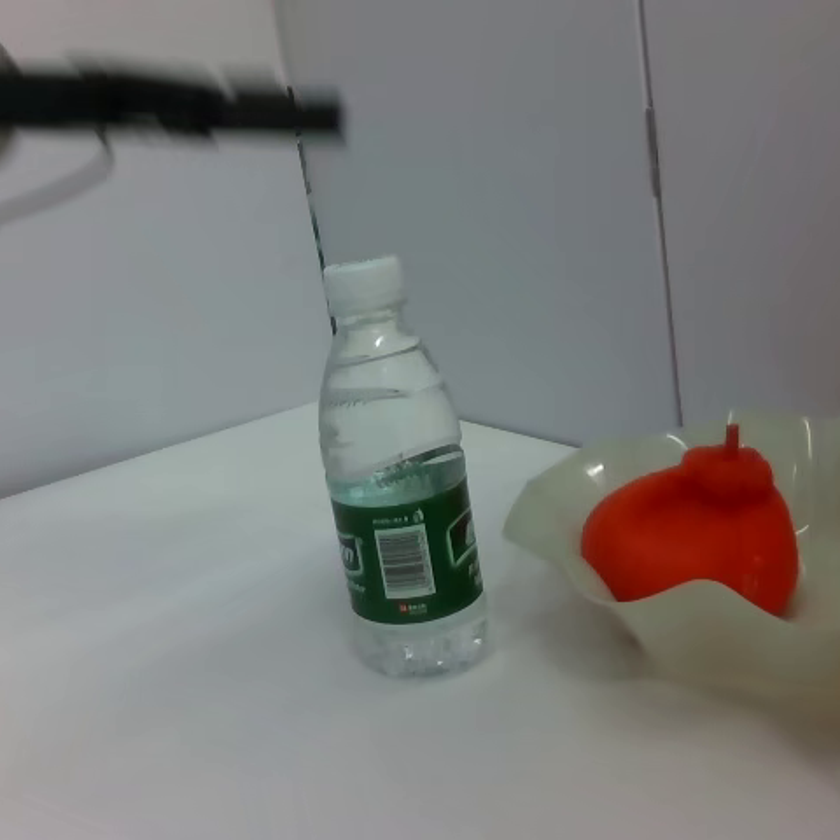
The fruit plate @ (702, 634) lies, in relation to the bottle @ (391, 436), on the right side of it in the image.
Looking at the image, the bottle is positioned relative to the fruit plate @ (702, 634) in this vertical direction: up.
